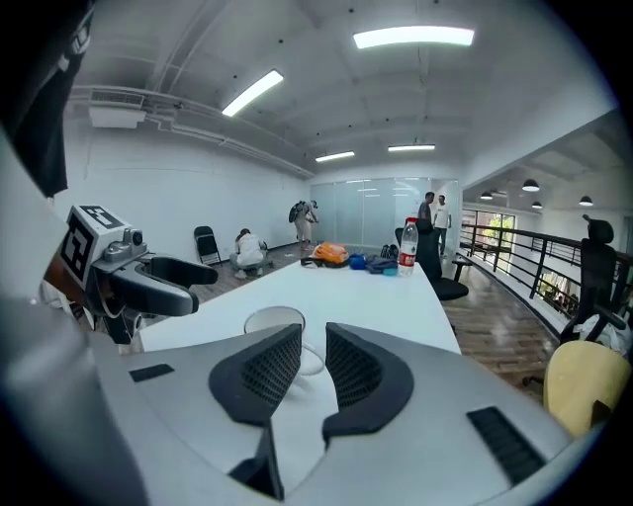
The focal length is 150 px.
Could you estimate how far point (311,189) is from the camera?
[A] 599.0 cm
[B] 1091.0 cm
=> [A]
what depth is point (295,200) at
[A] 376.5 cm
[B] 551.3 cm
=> [B]
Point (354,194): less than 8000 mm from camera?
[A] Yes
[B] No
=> [A]
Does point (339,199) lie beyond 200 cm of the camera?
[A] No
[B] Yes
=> [B]
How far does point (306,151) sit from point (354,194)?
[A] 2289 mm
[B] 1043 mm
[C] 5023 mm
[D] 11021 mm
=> [A]
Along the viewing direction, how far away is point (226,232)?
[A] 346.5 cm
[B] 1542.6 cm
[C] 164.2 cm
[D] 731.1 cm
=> [A]
